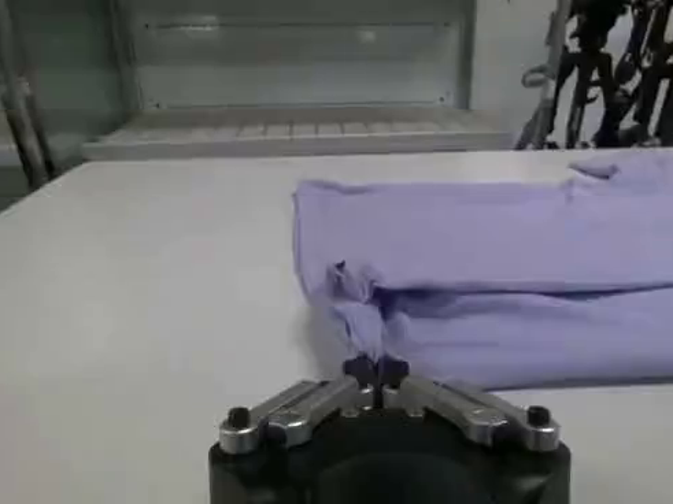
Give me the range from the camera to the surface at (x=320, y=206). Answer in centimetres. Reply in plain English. The surface at (x=320, y=206) has a depth from the camera of 42.8 centimetres.
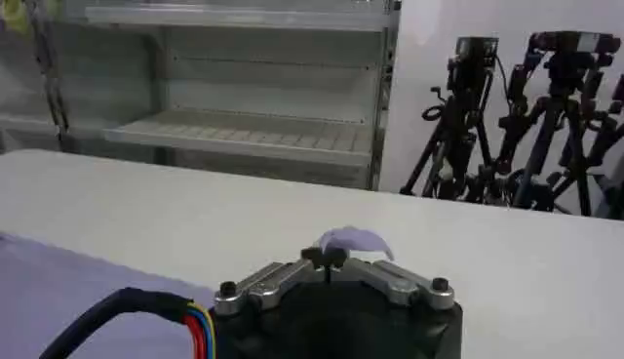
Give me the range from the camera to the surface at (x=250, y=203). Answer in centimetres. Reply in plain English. The surface at (x=250, y=203) has a depth from the camera of 49.9 centimetres.
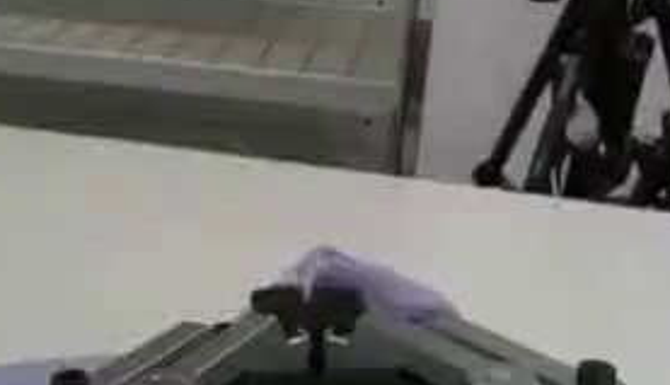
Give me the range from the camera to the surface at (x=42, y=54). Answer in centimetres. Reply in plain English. The surface at (x=42, y=54) has a depth from the camera of 98.8 centimetres.
